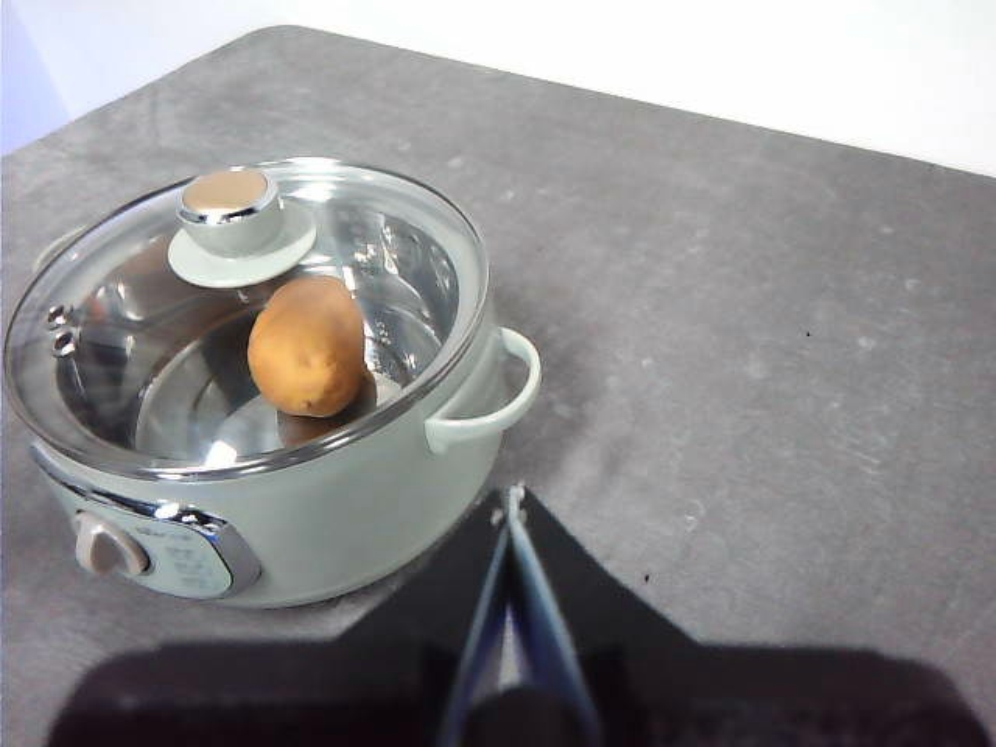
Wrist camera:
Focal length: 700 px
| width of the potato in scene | 0.063 metres. |
